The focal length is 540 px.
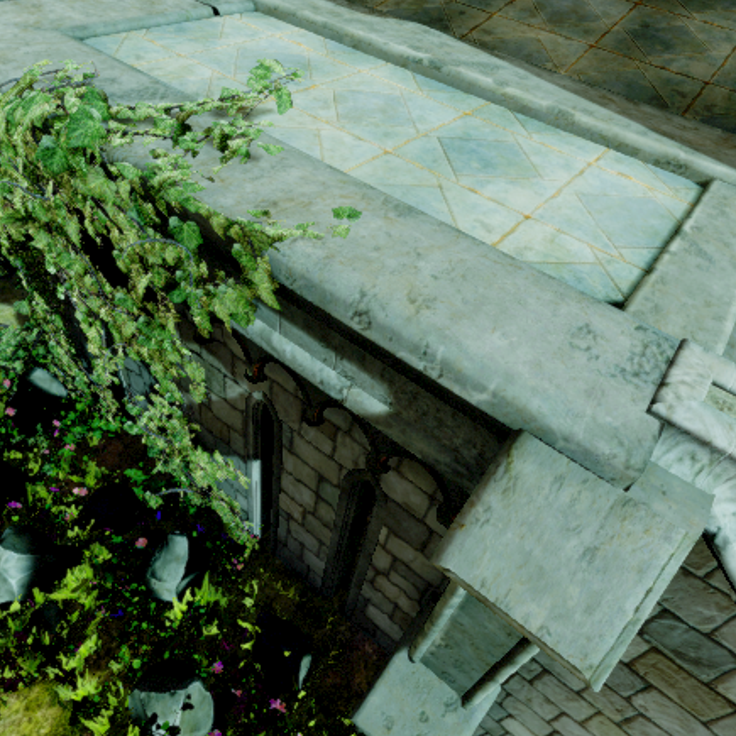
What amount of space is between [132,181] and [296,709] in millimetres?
4286

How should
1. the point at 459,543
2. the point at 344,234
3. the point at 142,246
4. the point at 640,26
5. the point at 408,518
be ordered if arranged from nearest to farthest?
1. the point at 459,543
2. the point at 344,234
3. the point at 142,246
4. the point at 408,518
5. the point at 640,26

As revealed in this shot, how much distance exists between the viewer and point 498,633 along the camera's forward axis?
9.39 feet

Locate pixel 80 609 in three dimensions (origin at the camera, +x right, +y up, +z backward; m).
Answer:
(-2.52, -2.11, -4.72)

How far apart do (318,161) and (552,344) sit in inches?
65.1

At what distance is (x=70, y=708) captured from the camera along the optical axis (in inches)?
163

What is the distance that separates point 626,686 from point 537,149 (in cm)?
317

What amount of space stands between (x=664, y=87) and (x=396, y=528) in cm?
410

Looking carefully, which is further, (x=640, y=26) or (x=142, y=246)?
(x=640, y=26)

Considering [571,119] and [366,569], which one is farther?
[366,569]

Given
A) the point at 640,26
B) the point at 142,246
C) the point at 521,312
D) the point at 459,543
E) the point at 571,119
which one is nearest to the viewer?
the point at 459,543

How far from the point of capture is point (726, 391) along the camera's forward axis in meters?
2.10

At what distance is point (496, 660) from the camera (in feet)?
9.93

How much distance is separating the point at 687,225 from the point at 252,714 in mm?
4676

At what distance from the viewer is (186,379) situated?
15.1ft

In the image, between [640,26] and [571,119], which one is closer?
[571,119]

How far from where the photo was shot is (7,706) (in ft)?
13.1

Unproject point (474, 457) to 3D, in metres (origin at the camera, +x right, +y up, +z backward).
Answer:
(0.48, -0.41, -2.50)

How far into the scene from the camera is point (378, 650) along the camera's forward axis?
16.6 feet

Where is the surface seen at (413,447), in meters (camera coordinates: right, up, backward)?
(0.22, -0.39, -2.68)

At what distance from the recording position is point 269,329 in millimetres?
2969

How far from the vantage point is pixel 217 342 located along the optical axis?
3914 mm

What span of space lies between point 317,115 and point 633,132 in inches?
86.7
